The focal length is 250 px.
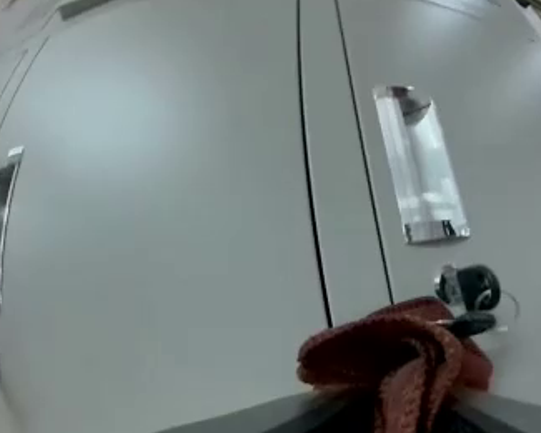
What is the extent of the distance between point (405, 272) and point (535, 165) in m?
0.150

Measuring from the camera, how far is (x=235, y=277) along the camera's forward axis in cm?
12.2

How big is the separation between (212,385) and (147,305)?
0.048 meters

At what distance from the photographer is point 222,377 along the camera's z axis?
108mm

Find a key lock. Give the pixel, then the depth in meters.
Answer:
[471, 288], 0.082 meters

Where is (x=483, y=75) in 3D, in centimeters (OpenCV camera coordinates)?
(16.7, -13.4, 15.5)

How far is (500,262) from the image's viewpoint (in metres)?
0.104

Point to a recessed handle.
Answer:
(420, 165)

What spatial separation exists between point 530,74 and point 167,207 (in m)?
0.342

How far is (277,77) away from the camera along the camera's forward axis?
161mm

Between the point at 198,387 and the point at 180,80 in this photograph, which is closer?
the point at 198,387

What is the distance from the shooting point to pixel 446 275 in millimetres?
107

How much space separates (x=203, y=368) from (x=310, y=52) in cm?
19.8

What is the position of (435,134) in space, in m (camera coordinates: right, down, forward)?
(0.100, -0.058, 0.137)

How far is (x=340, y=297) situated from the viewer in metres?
0.112

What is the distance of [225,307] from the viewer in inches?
4.66

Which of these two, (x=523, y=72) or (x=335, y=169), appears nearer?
(x=335, y=169)

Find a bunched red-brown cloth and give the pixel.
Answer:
(402, 397)

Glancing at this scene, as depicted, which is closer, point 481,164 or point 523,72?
point 481,164

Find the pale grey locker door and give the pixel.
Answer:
[508, 155]

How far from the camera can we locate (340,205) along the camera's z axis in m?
0.127
